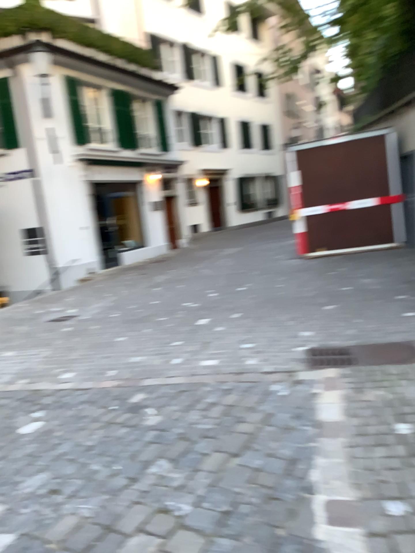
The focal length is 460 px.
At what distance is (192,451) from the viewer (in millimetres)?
2656

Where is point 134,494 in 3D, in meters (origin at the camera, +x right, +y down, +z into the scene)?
(-0.37, 1.13, 2.30)

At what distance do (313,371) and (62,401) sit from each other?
80.3 inches

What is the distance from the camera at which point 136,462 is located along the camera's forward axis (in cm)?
261

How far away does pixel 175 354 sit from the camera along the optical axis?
455 centimetres

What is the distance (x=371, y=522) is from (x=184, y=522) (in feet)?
2.67

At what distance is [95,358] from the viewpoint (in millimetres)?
4699

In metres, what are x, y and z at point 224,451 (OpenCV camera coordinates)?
(0.10, 1.04, 2.62)

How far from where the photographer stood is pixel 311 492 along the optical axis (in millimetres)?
2170

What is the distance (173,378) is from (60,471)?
1.43m

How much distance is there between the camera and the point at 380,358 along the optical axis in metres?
3.77

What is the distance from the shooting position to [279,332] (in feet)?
15.6

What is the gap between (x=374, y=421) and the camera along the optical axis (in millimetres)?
2756

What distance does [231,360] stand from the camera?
13.7 feet

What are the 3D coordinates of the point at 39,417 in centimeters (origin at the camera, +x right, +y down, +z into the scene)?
(-127, 111, 345)

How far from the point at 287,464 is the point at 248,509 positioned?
40 centimetres
